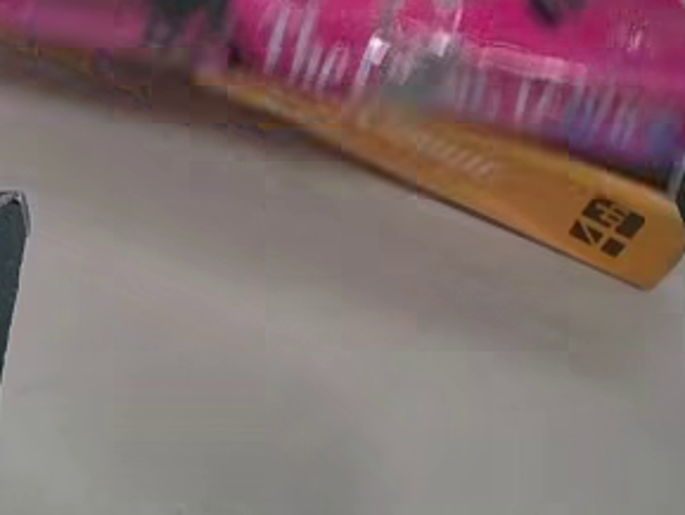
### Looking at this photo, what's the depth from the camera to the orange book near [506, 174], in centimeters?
20cm.

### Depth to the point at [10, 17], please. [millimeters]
182mm.

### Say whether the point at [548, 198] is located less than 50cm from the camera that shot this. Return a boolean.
True

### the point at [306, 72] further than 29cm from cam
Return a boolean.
False

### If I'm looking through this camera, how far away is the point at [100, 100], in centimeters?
21cm.

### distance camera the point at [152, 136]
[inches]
8in.

